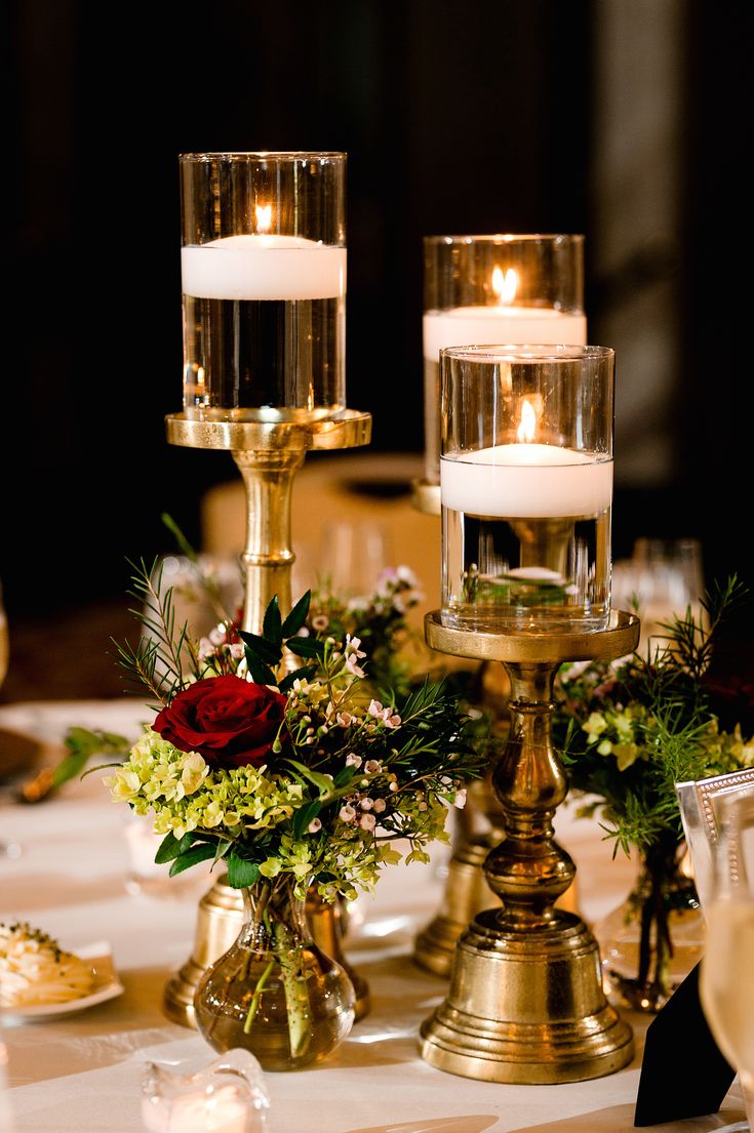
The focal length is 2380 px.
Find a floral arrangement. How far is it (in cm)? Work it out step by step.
Position in the image: (286, 786)
Edges: (279, 1068), (306, 593)
Size in the image = sqrt((306 - 279)**2 + (1068 - 593)**2) = 476 px
Physical size ~ 24.1 cm
Distance from the camera = focal length * physical size / size in the image = 2380 * 24.1 / 476 = 120.5 cm
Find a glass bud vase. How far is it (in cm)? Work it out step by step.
Position in the image: (276, 988)
Edges: (262, 884), (284, 1069)
Size in the image = sqrt((284 - 262)**2 + (1069 - 884)**2) = 186 px
Physical size ~ 9.5 cm
Distance from the camera = focal length * physical size / size in the image = 2380 * 9.5 / 186 = 121.6 cm
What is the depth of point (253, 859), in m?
1.175
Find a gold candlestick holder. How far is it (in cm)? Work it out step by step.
Position in the image: (263, 581)
Edges: (191, 1025), (272, 413)
Size in the image = sqrt((272 - 191)**2 + (1025 - 413)**2) = 617 px
Physical size ~ 34.0 cm
Distance from the camera = focal length * physical size / size in the image = 2380 * 34.0 / 617 = 131.2 cm
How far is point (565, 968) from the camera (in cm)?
122.9
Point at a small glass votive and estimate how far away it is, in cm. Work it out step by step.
Position in the image: (526, 487)
Edges: (524, 630), (528, 347)
Size in the image = sqrt((528 - 524)**2 + (630 - 347)**2) = 283 px
Physical size ~ 14.2 cm
Distance from the camera = focal length * physical size / size in the image = 2380 * 14.2 / 283 = 119.4 cm
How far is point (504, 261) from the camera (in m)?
1.442
